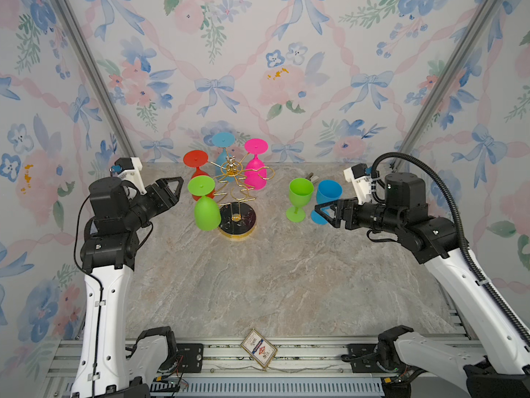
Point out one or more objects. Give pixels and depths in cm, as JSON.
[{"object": "red wine glass", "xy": [197, 159], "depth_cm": 82.7}, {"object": "green wine glass on rack", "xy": [207, 213], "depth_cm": 81.8}, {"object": "gold wine glass rack", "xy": [237, 218], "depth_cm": 102.4}, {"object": "pink wine glass", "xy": [256, 170], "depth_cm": 80.7}, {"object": "aluminium base rail", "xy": [304, 368], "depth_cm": 74.4}, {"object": "teal wine glass", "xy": [223, 140], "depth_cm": 88.1}]
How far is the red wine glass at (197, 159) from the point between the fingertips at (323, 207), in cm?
39.7
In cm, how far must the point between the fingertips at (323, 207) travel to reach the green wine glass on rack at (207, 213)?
34.0
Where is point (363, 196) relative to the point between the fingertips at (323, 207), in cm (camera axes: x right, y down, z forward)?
7.0, -2.8, -7.8
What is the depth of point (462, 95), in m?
0.890
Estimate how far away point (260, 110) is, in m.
1.061
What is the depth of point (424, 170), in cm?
47.0
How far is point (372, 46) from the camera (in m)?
0.878
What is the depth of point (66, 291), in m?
0.802
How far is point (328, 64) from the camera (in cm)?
92.9
